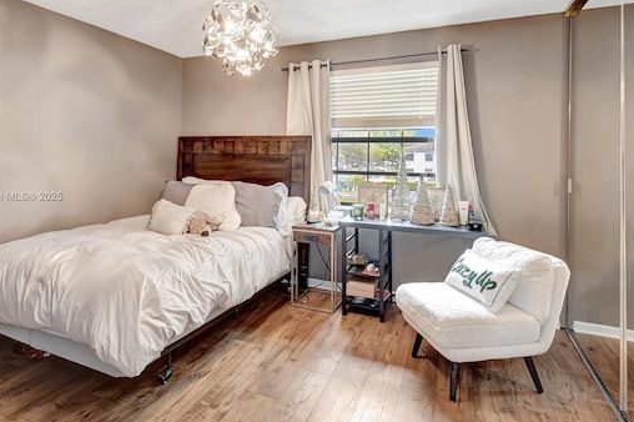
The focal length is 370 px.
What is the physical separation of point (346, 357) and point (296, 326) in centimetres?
58

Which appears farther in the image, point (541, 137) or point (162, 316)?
point (541, 137)

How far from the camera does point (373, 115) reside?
3525 mm

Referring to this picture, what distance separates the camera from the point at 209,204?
127 inches

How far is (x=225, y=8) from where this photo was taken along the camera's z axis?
2.20 meters

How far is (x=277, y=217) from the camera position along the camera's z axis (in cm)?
337

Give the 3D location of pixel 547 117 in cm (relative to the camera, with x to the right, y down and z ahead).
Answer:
(184, -75, 301)

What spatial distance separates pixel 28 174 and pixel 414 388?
3.23 m

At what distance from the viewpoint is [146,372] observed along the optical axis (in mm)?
2276

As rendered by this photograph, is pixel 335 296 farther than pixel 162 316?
Yes

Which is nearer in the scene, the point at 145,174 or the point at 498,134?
the point at 498,134

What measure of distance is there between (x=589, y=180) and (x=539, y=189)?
410 millimetres

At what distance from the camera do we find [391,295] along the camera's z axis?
11.6ft

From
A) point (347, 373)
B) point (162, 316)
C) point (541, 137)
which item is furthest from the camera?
point (541, 137)

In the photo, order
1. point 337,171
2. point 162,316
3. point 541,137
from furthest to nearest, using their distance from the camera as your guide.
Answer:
point 337,171 > point 541,137 > point 162,316

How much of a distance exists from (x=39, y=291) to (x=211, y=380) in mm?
1090

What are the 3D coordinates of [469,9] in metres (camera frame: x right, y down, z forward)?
(1.19, -1.58, 2.87)

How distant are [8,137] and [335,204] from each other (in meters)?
2.74

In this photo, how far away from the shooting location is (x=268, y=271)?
303 cm

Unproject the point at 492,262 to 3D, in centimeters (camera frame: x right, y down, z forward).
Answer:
(108, 32, 233)

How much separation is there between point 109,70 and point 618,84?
400 centimetres

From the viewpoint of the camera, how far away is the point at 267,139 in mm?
3868

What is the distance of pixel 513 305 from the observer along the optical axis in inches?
88.2
